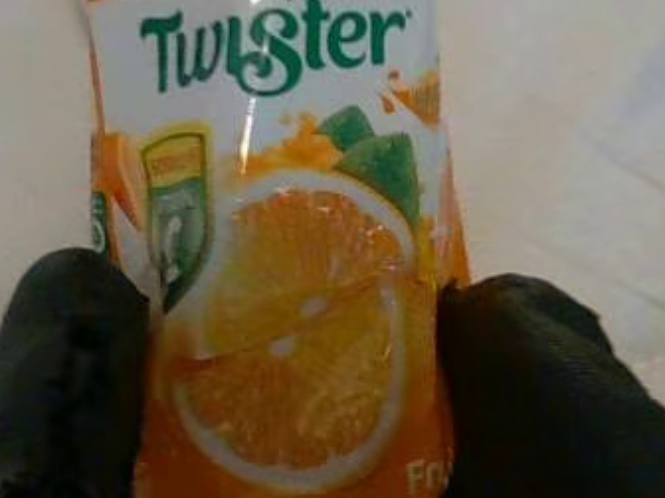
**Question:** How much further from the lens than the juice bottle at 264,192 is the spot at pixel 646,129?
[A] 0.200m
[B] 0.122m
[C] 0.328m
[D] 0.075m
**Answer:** D

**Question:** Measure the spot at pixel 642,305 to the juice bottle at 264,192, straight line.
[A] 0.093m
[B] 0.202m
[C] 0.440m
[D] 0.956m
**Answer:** A

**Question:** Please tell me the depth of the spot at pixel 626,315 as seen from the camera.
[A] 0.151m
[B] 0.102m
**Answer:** A

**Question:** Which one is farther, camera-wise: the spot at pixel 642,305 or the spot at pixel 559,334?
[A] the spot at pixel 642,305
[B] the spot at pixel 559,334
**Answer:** A

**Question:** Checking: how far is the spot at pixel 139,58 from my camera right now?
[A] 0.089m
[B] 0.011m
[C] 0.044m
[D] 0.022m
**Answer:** A

